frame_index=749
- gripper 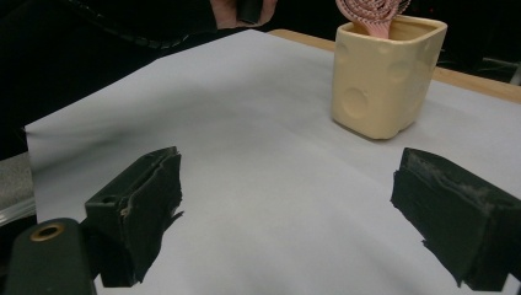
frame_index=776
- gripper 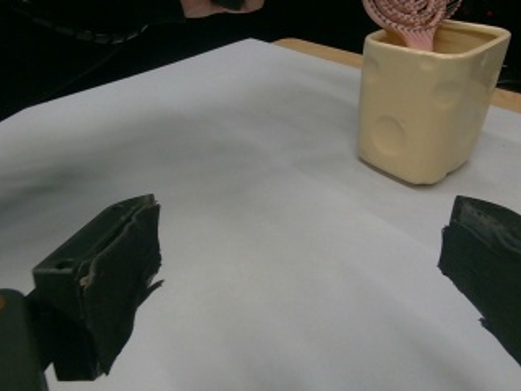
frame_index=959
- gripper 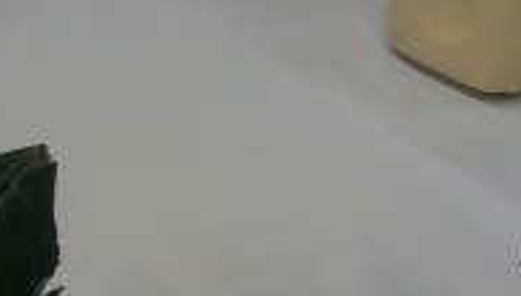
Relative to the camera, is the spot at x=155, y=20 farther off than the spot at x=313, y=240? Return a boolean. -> true
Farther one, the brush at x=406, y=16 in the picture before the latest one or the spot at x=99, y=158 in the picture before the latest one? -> the spot at x=99, y=158 in the picture before the latest one
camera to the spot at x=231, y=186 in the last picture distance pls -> about 0.251 m
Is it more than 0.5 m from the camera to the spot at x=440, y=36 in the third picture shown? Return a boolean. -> false
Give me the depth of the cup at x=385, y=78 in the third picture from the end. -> about 0.242 m
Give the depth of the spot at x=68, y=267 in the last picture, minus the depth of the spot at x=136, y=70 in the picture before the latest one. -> -0.446 m
